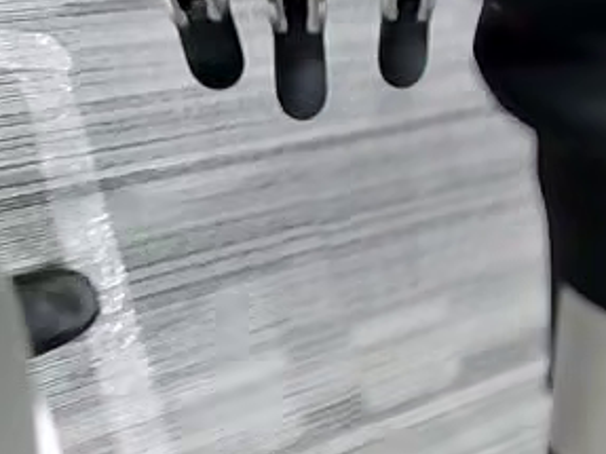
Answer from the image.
Can you tell if the point at (106, 298) is closer to the camera than the point at (543, 146)?
No
Depth to the point at (214, 406), please. Give it in centimeters.
59.1 cm
what is distance of the point at (305, 273) to the camera
Give it in centimeters.
61.9 cm
For this image, is the point at (36, 155) less than 80 cm away from the camera?
Yes
please estimate depth for the point at (85, 398)
Give it in centimeters.
56.4 cm
Say the depth of the point at (336, 271). Give it in centimeters.
62.7 cm
How far is the point at (214, 406) located from the point at (336, 271) (centimeters)?
16.6 cm
